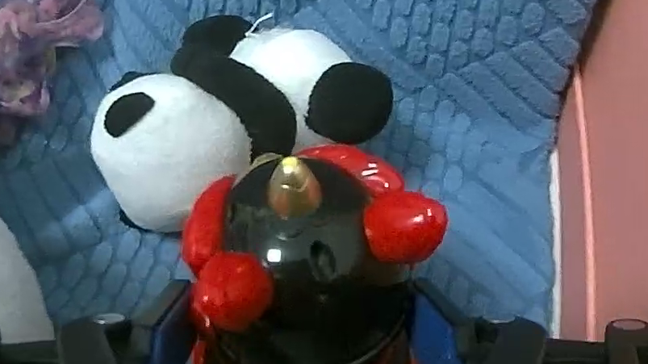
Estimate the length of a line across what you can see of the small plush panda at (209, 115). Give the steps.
Actual size ≈ 9.8 cm
Opposite edges: (99, 169), (342, 51)
Apparent size = √((342 − 99)² + (169 − 51)²) = 270 px
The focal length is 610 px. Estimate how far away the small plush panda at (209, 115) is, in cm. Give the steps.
Distance from the camera = focal length × actual size / apparent size = 610 × 9.8 / 270 = 22.1 cm
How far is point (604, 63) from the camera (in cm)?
20.0
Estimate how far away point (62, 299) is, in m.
0.21
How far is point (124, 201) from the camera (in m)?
0.20
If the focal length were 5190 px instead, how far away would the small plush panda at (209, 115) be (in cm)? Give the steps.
Distance from the camera = focal length × actual size / apparent size = 5190 × 9.8 / 270 = 188.4 cm
